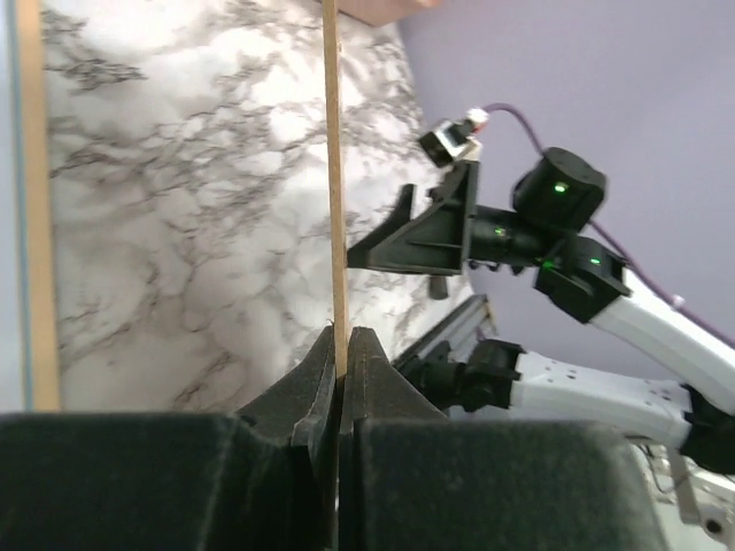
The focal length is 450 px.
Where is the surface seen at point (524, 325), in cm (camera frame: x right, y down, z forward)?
(30.7, 8.9, 89.7)

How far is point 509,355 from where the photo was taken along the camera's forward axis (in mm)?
600

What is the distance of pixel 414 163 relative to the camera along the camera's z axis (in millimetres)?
785

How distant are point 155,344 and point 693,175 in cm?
76.7

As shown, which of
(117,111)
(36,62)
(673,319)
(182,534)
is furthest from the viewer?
(673,319)

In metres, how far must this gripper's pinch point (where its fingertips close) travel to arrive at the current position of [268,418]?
0.076

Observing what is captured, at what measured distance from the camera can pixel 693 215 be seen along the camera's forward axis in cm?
69.3

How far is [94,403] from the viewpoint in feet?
1.060

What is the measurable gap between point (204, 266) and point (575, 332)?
0.704 meters

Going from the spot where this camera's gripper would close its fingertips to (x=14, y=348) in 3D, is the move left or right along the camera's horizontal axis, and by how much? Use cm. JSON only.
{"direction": "left", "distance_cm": 22.7}

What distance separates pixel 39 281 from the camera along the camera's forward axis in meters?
0.293

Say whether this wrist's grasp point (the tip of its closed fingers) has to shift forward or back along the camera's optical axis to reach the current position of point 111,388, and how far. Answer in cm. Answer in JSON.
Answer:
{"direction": "forward", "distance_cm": 18.5}

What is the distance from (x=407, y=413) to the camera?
77 mm

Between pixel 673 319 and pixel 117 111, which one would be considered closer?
pixel 117 111

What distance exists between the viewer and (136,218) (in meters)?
0.371

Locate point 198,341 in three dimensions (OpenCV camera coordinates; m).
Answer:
(-0.153, 0.054, 0.397)

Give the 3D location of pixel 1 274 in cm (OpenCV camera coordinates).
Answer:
(-24.2, -0.4, 29.2)

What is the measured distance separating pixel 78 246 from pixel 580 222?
428 mm

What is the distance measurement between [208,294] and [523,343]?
68.5cm

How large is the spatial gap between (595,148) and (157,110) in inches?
25.88

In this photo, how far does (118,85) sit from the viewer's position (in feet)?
1.240

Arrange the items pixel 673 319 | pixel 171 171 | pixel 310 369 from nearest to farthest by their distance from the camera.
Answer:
pixel 310 369 < pixel 171 171 < pixel 673 319

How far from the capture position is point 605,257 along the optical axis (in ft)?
1.493

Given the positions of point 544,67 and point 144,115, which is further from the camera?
point 544,67

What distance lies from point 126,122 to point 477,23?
0.638m

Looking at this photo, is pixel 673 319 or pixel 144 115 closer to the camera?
pixel 144 115

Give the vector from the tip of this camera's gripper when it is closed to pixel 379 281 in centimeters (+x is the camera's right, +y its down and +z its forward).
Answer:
(1.9, -1.8, 48.9)
